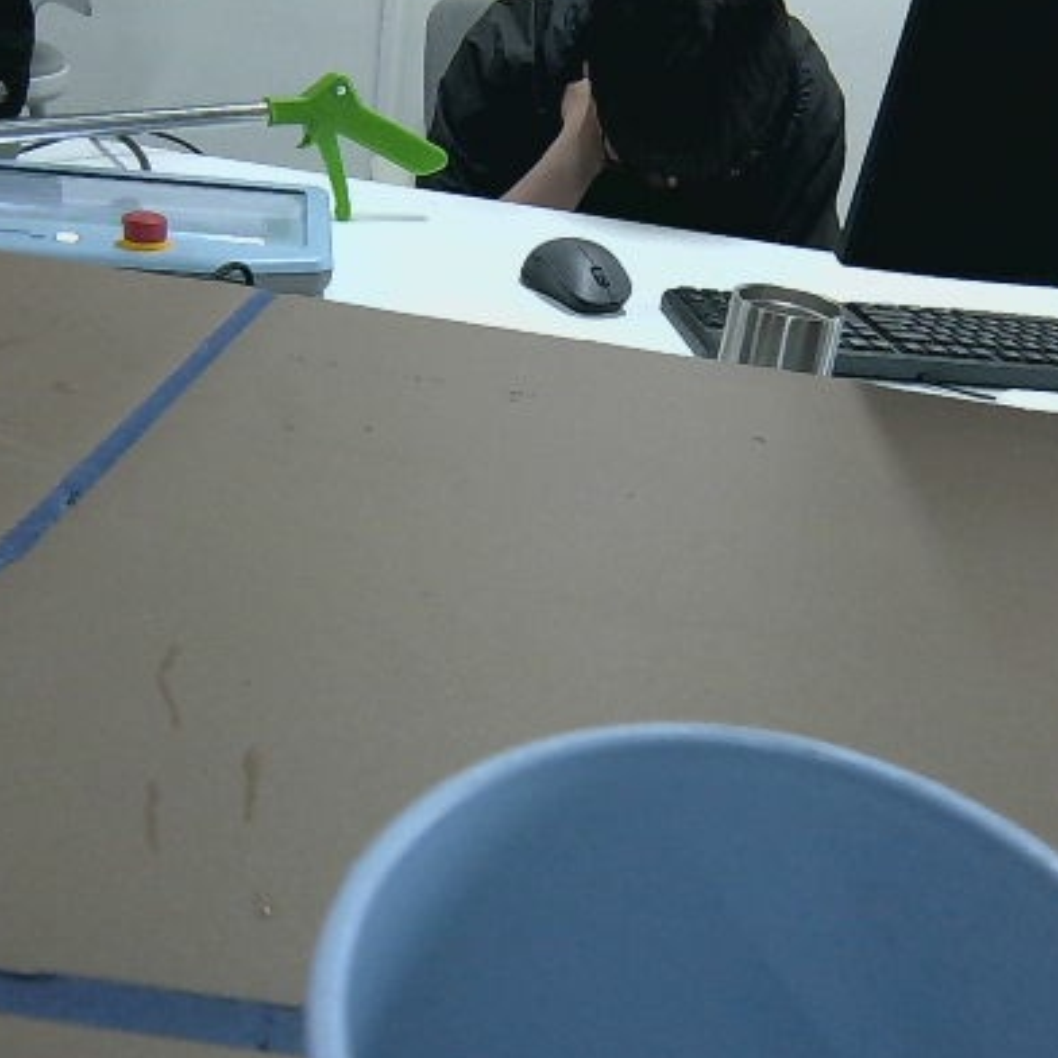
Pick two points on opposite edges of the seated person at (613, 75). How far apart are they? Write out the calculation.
Real size ≈ 43.9 cm
Opposite edges: (454, 53), (844, 109)
Apparent size = √((844 - 454)² + (109 - 53)²) = 394 px
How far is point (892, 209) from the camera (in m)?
0.624
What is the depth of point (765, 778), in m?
0.153
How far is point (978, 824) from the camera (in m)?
0.146
